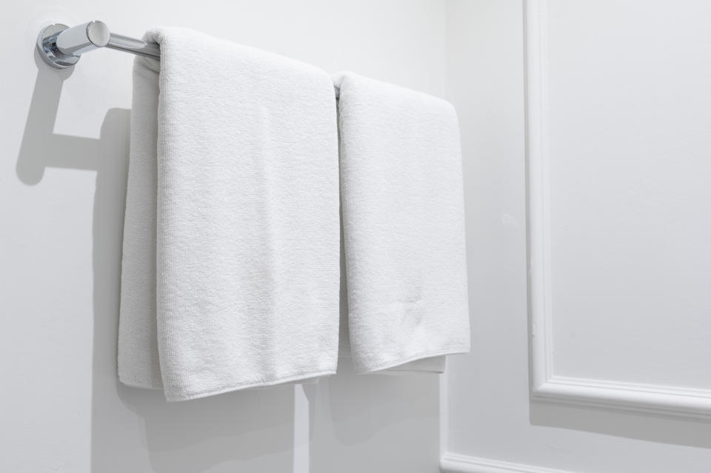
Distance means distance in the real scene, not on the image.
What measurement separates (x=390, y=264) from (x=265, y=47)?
364mm

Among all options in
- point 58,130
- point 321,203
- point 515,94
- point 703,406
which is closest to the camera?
point 58,130

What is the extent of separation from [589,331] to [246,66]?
2.46 ft

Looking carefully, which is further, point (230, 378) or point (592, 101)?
point (592, 101)

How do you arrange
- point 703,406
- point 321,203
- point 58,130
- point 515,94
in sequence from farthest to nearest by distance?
1. point 515,94
2. point 703,406
3. point 321,203
4. point 58,130

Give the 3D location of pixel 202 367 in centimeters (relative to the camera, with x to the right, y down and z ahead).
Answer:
(-16, 14, 66)

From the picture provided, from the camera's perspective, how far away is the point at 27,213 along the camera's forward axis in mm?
642

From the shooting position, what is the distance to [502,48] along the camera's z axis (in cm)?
122

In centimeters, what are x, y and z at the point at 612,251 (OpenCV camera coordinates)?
(44, 3, 109)

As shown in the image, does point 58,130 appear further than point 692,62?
No

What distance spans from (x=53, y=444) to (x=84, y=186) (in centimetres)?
27

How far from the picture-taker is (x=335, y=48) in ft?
3.41

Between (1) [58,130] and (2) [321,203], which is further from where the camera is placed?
(2) [321,203]

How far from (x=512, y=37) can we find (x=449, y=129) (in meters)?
0.30

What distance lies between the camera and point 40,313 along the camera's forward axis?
649mm

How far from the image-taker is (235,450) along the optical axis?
84 cm

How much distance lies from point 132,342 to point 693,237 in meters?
0.87

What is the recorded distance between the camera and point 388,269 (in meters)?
0.88

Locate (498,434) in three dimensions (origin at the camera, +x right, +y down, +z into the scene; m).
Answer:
(0.27, 0.38, 1.20)

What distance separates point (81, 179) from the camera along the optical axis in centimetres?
69

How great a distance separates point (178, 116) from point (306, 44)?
1.26 ft

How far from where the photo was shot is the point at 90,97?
2.29 ft

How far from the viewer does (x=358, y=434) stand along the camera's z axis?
105 centimetres
